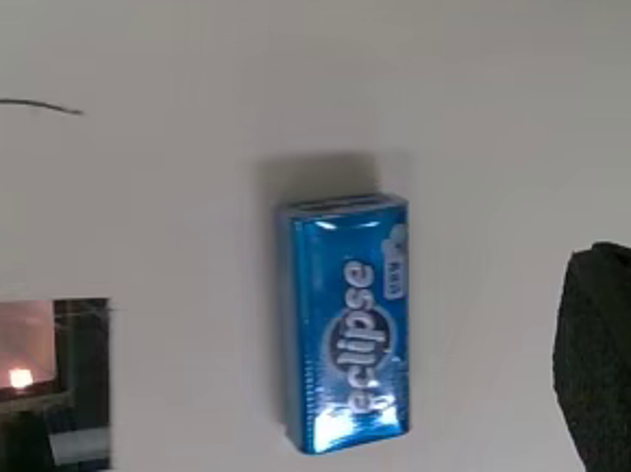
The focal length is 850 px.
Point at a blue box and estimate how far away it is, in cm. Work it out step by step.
Location: (340, 244)
Edges: (342, 198), (353, 443)
Span in pixels = sqrt((353 - 342)^2 + (443 - 198)^2) = 245 px
Actual span: about 7.7 cm
Depth = focal length * actual span / span in pixels = 850 * 7.7 / 245 = 26.7 cm
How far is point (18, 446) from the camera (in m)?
0.245
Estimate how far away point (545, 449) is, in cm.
32.0
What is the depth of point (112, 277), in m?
0.246
